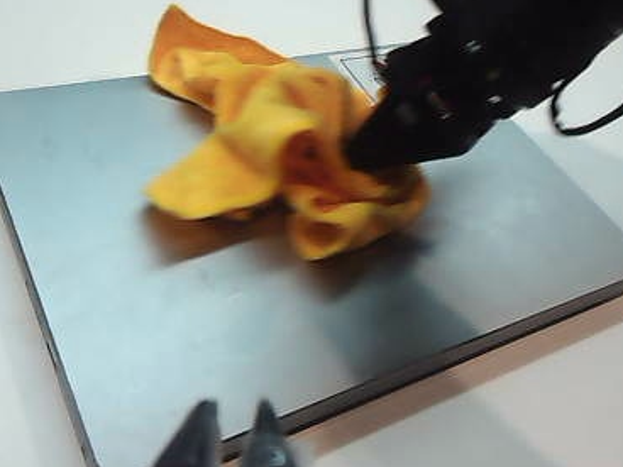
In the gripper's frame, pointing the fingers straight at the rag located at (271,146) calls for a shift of 1 in left and 5 in down.
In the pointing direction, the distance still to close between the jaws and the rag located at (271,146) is 10 in.
